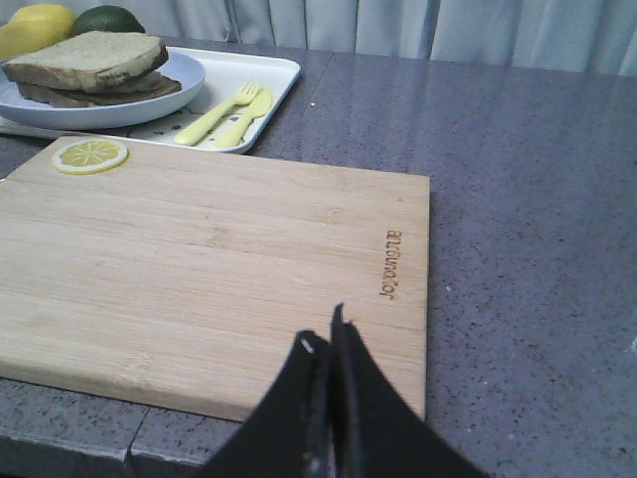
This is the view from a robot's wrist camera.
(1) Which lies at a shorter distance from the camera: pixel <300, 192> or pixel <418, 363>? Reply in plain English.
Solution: Pixel <418, 363> is nearer.
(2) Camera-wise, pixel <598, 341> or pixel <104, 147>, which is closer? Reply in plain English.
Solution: pixel <598, 341>
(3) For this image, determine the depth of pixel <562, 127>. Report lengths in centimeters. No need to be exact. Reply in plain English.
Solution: The camera is 55 cm from pixel <562, 127>.
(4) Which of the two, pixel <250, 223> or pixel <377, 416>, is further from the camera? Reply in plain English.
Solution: Looks like pixel <250, 223>.
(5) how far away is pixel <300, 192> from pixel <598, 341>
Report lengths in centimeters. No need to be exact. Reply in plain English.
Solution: Approximately 22 cm.
